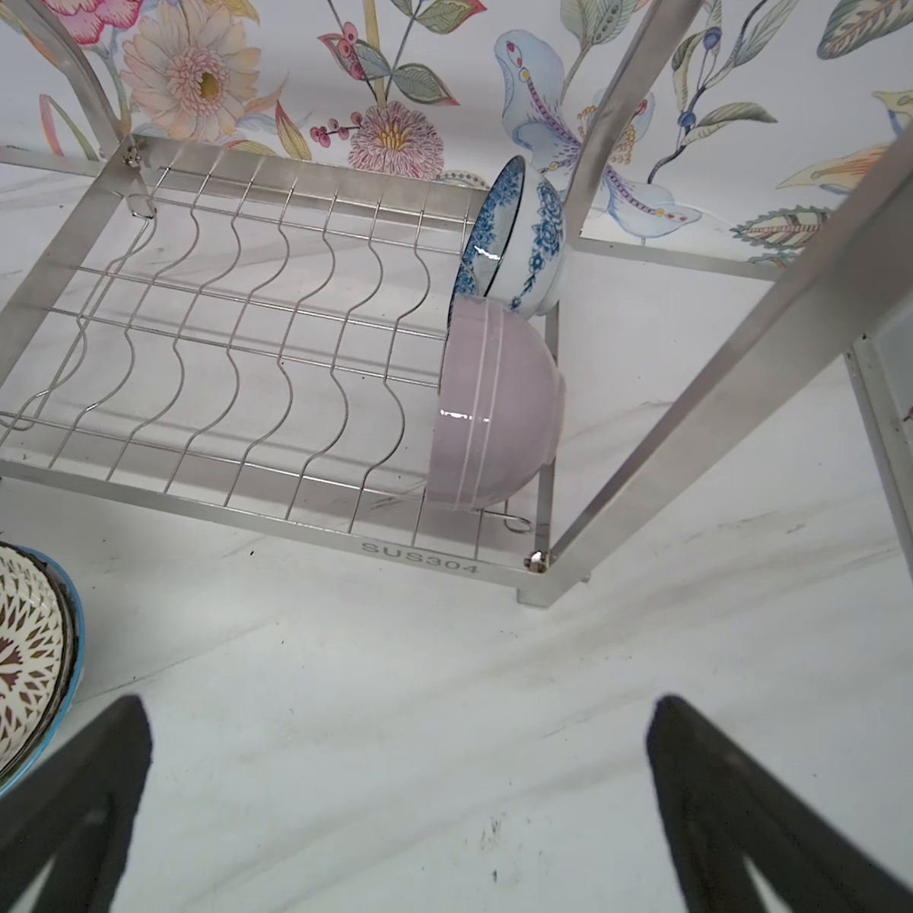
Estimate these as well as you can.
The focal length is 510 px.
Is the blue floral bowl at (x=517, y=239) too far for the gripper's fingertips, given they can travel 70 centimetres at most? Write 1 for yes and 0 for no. 0
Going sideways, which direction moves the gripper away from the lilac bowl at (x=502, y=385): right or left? left
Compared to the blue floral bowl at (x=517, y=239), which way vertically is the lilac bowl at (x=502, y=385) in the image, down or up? down
